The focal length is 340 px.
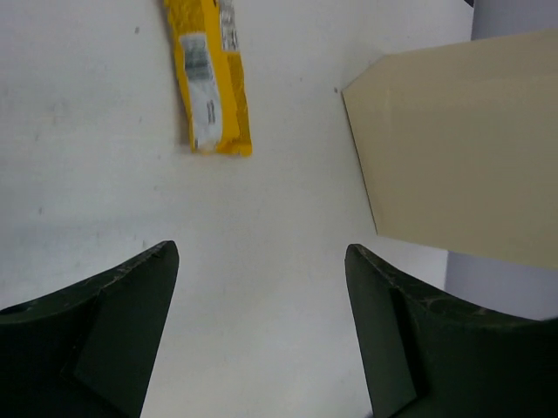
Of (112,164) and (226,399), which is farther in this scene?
(226,399)

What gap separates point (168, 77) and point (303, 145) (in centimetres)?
15.0

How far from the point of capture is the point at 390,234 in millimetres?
454

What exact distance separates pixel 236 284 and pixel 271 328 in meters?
0.08

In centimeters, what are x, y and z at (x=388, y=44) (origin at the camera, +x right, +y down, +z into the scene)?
(14.2, -20.6, 41.6)

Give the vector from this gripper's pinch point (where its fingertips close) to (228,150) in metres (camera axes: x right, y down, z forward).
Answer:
(-0.028, -0.064, 0.111)

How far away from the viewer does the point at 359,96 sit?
0.36 m

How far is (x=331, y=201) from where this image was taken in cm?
38.8

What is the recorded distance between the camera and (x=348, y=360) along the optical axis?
1.543 feet

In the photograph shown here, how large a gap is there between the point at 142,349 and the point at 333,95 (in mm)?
320

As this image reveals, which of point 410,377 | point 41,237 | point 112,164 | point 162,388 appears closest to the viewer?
point 410,377

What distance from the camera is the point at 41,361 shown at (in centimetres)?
6.4

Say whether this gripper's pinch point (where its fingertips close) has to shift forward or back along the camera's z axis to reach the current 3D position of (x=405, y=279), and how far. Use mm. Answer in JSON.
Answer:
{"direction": "back", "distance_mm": 49}

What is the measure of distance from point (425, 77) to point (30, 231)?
340 millimetres

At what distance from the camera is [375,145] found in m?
0.38

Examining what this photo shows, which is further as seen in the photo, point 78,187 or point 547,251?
point 547,251

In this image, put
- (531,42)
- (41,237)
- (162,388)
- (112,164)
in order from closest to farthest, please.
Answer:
1. (41,237)
2. (112,164)
3. (162,388)
4. (531,42)

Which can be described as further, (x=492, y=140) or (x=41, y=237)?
(x=492, y=140)

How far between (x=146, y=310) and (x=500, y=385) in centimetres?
9.9

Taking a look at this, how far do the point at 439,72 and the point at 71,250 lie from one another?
0.34 meters

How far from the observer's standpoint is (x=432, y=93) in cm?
30.8

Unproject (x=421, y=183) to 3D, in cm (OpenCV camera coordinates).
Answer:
(16.0, -3.1, 36.7)

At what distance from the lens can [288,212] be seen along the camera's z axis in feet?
1.12

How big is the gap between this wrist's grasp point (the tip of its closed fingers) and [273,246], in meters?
0.19

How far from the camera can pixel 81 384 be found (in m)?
0.08

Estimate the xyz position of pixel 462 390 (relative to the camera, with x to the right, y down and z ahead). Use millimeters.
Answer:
(34, 32, 61)

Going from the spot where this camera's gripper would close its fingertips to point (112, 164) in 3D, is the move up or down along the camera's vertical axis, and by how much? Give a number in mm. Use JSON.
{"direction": "up", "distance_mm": 48}
